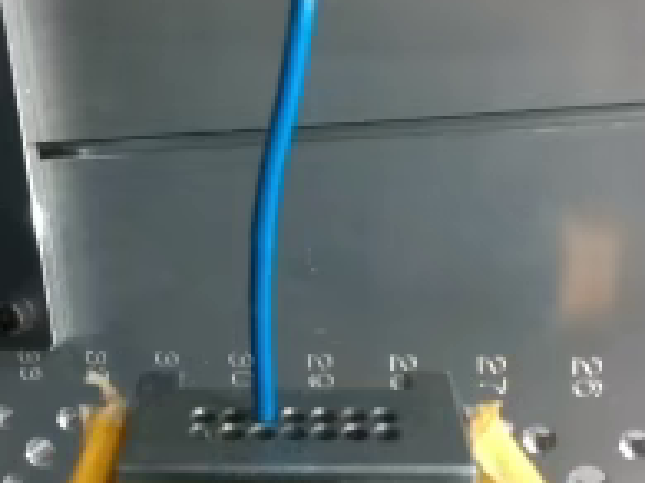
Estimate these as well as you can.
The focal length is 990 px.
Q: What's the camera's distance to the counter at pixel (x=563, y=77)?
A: 205 millimeters
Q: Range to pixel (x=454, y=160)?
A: 215 millimeters
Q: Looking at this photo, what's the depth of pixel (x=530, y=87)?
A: 208 millimeters
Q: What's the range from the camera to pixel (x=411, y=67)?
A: 213 millimeters
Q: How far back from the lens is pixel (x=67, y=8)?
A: 233 millimeters
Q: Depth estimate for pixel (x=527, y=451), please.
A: 223 millimeters
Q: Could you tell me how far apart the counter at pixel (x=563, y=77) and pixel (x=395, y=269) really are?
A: 54 millimeters
